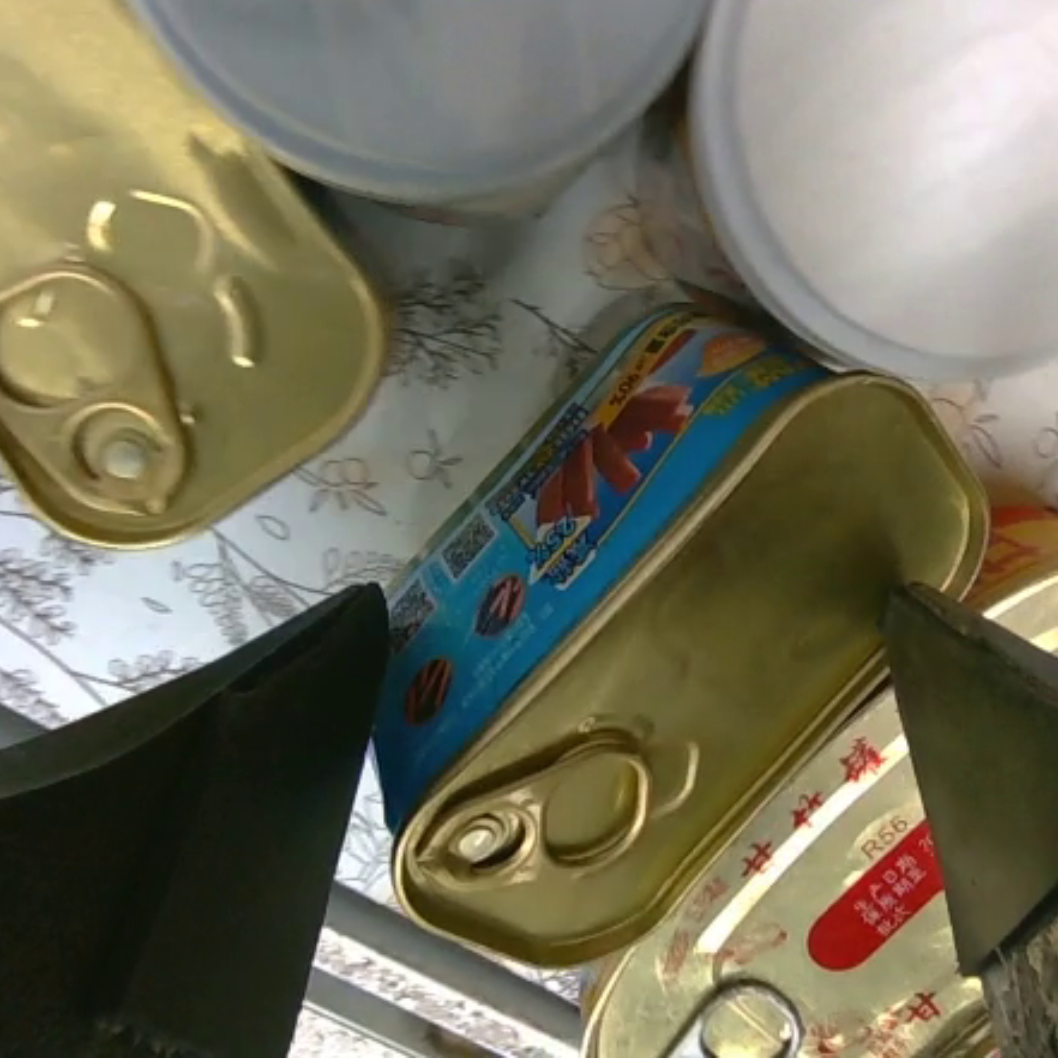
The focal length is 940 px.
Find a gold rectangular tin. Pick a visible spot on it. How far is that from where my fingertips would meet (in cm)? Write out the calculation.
Where the fingertips would meet: pixel (640, 610), depth ≈ 14.9 cm
Gold rectangular tin: pixel (728, 651), depth ≈ 13.6 cm
Forward = object depth - fingertip depth = 13.6 - 14.9 = -1.3 cm
Right of the fingertips ≈ 1.3 cm
Down from the fingertips ≈ 0.4 cm
Total distance = sqrt(forward^2 + right^2 + down^2) = sqrt((-1.3)^2 + 1.3^2 + 0.4^2) = 1.9 cm
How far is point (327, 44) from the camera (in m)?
0.104
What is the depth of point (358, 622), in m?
0.136
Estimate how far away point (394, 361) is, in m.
0.176
